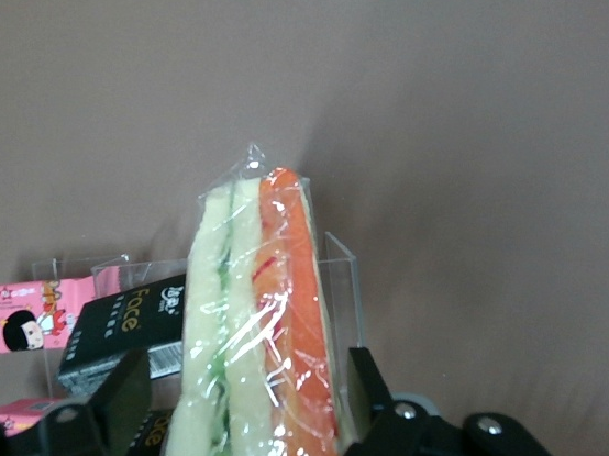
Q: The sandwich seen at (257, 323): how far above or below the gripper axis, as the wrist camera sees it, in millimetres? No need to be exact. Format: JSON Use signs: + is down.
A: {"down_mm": -19}
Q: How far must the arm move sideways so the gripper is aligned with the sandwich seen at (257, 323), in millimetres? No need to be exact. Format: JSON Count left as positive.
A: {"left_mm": -3}
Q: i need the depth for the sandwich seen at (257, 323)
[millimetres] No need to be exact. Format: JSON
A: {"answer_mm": 140}
